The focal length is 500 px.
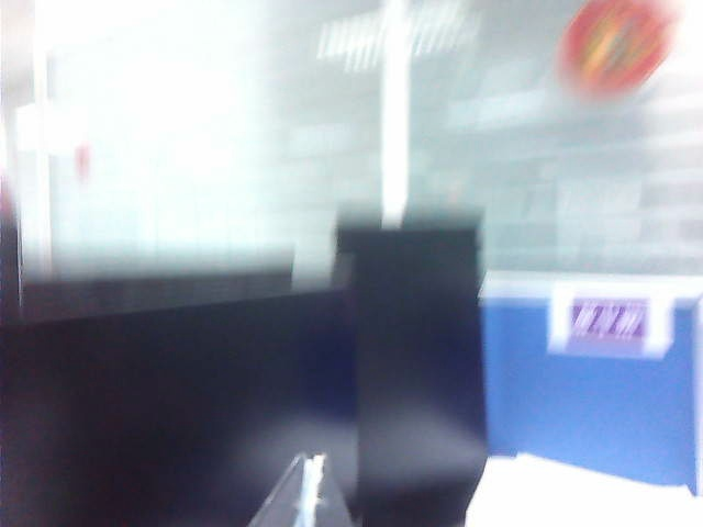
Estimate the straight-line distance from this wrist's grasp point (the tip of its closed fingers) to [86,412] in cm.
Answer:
34.0

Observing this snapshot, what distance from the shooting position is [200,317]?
452 millimetres

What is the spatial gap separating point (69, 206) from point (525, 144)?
1.483 metres

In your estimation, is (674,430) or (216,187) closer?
(674,430)

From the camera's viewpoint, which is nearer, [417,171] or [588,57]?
[588,57]

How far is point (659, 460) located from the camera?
0.782 meters

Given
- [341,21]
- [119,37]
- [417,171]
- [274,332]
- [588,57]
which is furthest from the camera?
[119,37]

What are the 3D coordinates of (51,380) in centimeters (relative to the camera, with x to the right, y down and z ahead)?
(-21.3, 8.0, 34.5)

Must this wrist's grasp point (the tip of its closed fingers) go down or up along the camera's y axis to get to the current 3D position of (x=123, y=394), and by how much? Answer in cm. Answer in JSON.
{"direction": "down", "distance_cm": 6.4}

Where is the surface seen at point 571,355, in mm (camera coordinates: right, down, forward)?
(353, 152, 839)

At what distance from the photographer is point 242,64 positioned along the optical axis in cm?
129.7

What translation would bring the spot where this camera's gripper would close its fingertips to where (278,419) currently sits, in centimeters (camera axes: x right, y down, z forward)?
(-8.0, 13.0, 44.7)

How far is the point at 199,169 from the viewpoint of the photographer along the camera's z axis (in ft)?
4.517

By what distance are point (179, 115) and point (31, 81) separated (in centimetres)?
74.5

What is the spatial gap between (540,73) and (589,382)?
0.547 m

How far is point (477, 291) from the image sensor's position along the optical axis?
2.804 ft

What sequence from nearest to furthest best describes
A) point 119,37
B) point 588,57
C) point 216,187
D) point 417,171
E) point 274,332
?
point 274,332 → point 588,57 → point 417,171 → point 216,187 → point 119,37

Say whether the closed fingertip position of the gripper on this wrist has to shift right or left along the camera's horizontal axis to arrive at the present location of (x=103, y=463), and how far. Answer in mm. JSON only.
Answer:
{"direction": "left", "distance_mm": 185}

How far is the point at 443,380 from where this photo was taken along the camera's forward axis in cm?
80.1

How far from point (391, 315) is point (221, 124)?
34.09 inches

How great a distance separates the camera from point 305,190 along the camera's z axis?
119.3 centimetres

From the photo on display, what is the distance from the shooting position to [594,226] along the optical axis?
2.821ft

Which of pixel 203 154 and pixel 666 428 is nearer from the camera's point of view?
pixel 666 428

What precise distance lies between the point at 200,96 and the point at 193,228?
364mm

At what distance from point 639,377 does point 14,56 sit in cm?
215.4

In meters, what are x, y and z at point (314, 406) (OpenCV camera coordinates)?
(-0.055, 0.170, 0.596)

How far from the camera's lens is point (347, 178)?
113.4 cm
